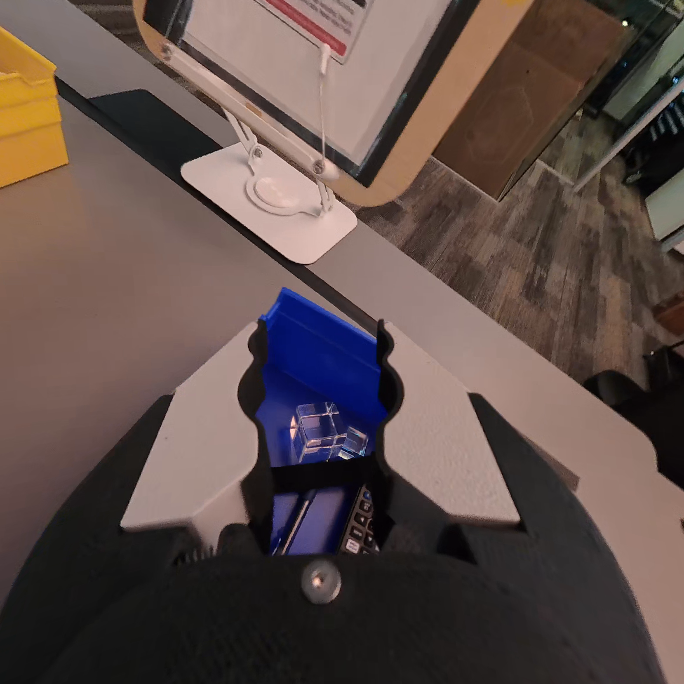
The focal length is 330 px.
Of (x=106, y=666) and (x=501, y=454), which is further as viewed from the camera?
(x=501, y=454)

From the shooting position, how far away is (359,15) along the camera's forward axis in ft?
0.91

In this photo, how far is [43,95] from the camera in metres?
0.32

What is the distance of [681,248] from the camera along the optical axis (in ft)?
10.33

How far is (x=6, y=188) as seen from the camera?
337 mm

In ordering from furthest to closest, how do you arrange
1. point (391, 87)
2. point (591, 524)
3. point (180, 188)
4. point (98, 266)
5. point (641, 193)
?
point (641, 193) > point (180, 188) > point (98, 266) > point (391, 87) > point (591, 524)

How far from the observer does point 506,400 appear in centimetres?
44.7

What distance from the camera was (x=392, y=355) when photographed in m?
0.11

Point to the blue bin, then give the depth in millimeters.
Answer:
[316,339], 297 millimeters

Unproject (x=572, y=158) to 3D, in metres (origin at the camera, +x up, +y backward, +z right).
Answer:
(1.958, -3.734, 2.432)

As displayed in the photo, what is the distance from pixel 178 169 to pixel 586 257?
2.92 meters

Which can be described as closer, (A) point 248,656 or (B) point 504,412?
(A) point 248,656

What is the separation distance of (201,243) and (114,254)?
9.1 centimetres

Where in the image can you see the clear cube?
(318,431)

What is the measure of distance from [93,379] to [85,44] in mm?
584

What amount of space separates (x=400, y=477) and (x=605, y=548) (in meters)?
0.04

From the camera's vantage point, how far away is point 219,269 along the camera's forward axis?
1.261ft

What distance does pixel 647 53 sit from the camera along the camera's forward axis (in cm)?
435.3

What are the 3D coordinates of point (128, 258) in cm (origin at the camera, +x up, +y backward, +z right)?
(8.9, -34.8, -23.1)
